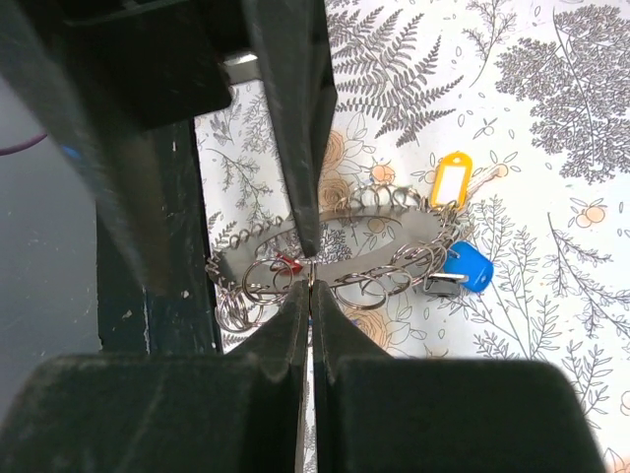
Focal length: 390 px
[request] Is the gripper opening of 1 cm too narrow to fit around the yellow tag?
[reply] yes
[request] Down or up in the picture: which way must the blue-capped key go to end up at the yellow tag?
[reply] up
